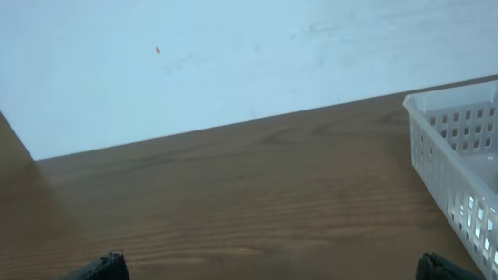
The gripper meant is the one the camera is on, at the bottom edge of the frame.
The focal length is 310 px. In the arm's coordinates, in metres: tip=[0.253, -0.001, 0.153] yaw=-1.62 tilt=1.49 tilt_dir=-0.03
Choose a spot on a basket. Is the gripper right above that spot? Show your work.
Basket: pixel (489, 127)
Spot straight below the gripper: below the image
Gap right in the image: about 0.252 m
Gap up in the image: about 0.280 m
Image right, in the arm's axes = (cos(yaw), sin(yaw)) = (cos(-1.62), sin(-1.62)) = (-0.049, -0.999)
Image up, in the arm's axes = (-sin(yaw), cos(yaw)) = (0.999, -0.049)
Move = gap right * image right + gap up * image up = 0.252 * (-0.049, -0.999) + 0.280 * (0.999, -0.049) = (0.267, -0.265) m
Goal = tip + move = (0.253, -0.001) + (0.267, -0.265) = (0.520, -0.266) m
Distance to move = sqrt(0.267^2 + (-0.265)^2) = 0.376 m
Lined up (within 0.02 m)? 0.376 >= 0.02, so no
